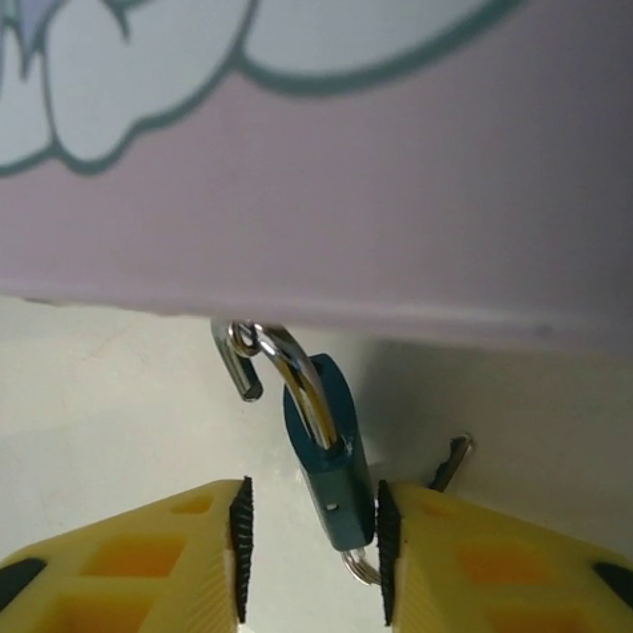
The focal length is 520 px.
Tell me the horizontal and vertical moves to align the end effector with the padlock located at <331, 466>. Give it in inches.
0.1 inches to the right; 0.6 inches up
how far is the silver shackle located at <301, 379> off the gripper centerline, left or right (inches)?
0.1 inches to the left
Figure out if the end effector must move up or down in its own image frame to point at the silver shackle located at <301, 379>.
Up
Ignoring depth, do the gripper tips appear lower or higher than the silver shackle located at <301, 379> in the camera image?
Lower
